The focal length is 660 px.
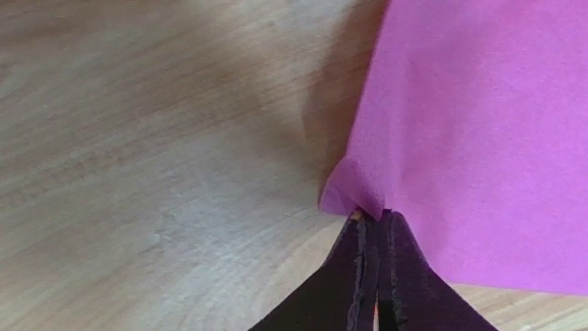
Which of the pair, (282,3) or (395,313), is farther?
(282,3)

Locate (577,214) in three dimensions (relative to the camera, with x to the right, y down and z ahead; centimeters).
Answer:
(7.9, 1.4, 17.7)

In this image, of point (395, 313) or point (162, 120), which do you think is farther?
point (162, 120)

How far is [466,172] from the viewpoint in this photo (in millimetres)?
155

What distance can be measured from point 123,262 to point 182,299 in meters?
0.020

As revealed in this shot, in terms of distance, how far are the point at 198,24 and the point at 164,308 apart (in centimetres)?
7.3

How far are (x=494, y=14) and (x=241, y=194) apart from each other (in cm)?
6.4

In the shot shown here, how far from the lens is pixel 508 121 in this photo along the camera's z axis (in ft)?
0.484

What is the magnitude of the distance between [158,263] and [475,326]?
8.5 centimetres

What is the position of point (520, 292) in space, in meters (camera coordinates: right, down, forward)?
(0.070, 0.039, 0.198)

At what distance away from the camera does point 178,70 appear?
0.393ft

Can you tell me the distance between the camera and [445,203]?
0.524 feet

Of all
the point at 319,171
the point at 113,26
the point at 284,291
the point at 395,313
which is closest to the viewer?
the point at 395,313

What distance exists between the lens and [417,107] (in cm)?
13.9

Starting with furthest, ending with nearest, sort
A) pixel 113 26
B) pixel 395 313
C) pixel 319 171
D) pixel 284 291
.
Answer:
1. pixel 284 291
2. pixel 319 171
3. pixel 113 26
4. pixel 395 313

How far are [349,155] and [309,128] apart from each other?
0.012 meters

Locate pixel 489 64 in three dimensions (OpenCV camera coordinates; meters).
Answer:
(0.042, -0.021, 0.136)

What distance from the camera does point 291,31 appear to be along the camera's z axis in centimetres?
12.0

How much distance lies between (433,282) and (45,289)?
8.7 centimetres

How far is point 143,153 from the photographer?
0.424ft

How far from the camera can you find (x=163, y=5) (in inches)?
4.38

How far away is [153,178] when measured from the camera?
5.28 inches

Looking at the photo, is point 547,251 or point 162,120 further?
point 547,251
